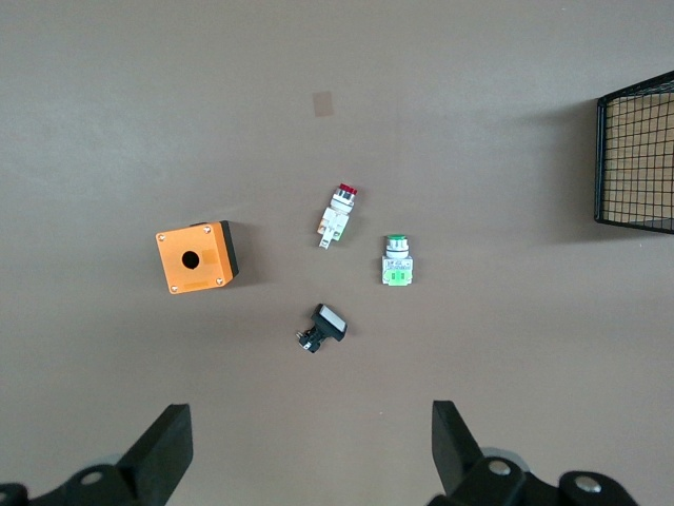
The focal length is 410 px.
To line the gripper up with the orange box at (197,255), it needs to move 16 cm to the left.
